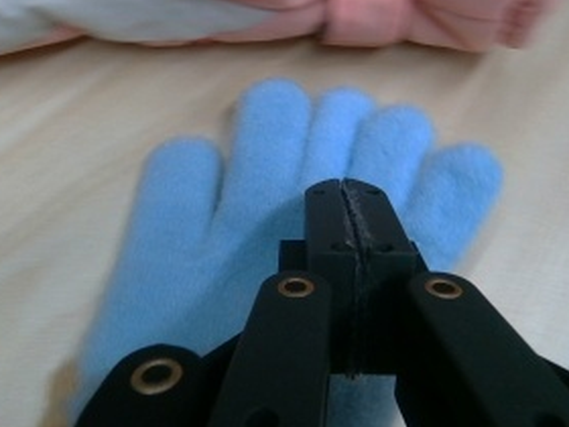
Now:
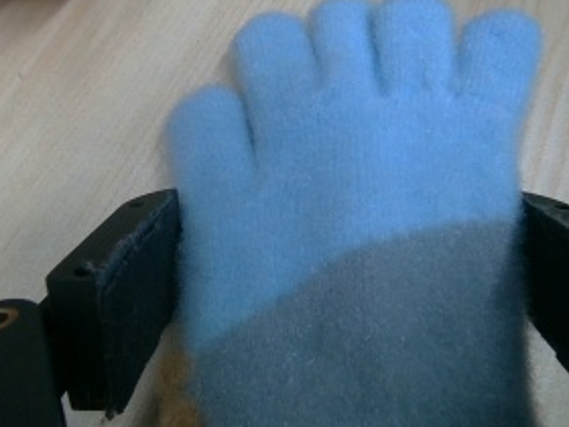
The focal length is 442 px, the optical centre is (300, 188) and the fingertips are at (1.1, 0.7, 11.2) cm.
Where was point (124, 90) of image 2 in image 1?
[536, 159]
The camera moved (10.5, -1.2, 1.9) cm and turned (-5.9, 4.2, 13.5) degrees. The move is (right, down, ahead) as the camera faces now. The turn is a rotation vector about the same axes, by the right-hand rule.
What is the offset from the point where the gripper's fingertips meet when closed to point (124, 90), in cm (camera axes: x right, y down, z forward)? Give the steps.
Match in image 1: (536, 159)
Lens distortion: small
Without the rotation = (536, 159) rotated by (5.9, -4.2, -13.5) degrees = (482, 65)
Shift in x = 482 - 124 = 358 px
Pixels from centre = 482 - 300 = 182 px
Depth = (focal length * move right - pixels from centre * move ahead) / shift = (442 * 10.5 - 182 * 1.9) / 358 = (4641 - 345.8) / 358 = 4295.2 / 358 = 12.0 cm
Right of the camera = (x - centre x) * depth / focal length = (124 - 300) * 12.0 / 442 = -4.8 cm
Down from the camera = (y - centre y) * depth / focal length = (90 - 188) * 12.0 / 442 = -2.7 cm
Offset = (right, down, depth) - fingertips = (-4.8, -2.7, 12.0) - (1.1, 0.7, 11.2) = (-5.9, -3.4, 0.8) cm
Between the fingers? no
